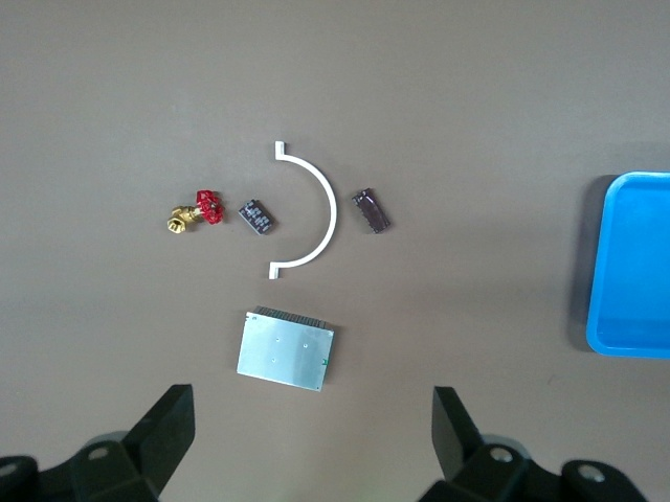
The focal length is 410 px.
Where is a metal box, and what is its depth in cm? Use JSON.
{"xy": [285, 349], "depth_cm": 59.7}
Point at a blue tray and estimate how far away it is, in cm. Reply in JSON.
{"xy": [629, 311], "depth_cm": 60.3}
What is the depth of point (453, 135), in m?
0.57
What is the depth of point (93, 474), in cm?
9.6
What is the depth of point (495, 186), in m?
0.58
